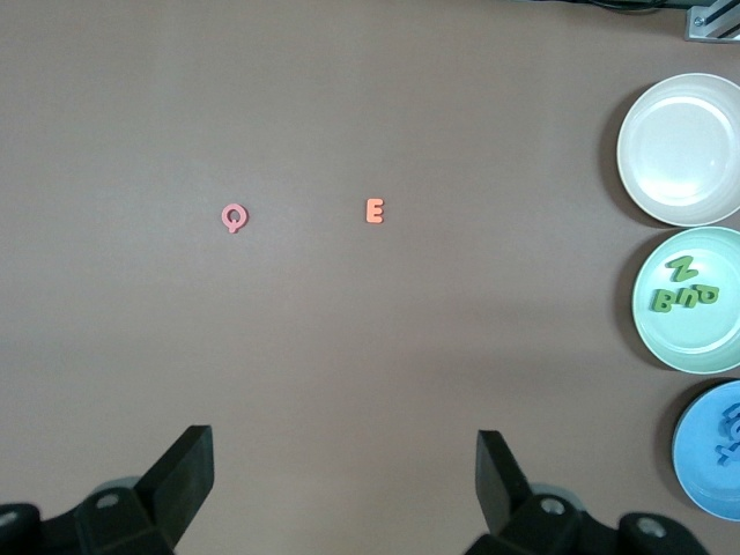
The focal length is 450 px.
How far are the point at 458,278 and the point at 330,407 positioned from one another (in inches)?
9.93

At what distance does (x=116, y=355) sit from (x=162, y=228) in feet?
0.62

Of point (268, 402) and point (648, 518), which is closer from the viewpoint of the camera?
point (648, 518)

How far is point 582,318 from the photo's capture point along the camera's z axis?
61.9cm

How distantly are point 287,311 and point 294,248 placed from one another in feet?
0.29

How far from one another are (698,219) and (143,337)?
769 mm

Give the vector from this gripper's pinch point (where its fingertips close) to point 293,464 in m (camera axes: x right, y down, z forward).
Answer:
(-0.103, 0.193, 0.462)

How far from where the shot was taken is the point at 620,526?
9.8 centimetres

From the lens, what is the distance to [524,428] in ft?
2.06

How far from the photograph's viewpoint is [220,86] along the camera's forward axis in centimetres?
59.7

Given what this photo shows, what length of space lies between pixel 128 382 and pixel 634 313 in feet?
2.27

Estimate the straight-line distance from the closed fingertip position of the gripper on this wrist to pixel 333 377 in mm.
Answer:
464

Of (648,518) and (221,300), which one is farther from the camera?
(221,300)

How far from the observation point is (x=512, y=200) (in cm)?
61.0

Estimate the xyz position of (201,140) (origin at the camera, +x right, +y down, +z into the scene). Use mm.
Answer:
(-231, -191, 600)

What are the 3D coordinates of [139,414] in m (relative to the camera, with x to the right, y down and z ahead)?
(-0.327, 0.184, 0.620)

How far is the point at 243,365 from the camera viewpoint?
618mm

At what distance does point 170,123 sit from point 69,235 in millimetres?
206

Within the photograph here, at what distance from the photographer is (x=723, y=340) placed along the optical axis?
0.61m

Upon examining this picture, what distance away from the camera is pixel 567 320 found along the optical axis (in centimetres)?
62.0

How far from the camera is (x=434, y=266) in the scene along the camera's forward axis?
61.4cm

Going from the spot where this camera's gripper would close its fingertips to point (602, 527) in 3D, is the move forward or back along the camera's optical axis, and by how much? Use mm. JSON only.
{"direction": "back", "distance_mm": 59}

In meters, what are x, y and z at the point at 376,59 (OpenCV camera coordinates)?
(0.004, -0.299, 0.597)

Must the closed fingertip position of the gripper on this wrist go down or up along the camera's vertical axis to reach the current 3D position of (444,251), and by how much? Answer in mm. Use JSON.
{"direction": "up", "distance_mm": 105}

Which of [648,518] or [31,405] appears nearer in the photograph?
[648,518]
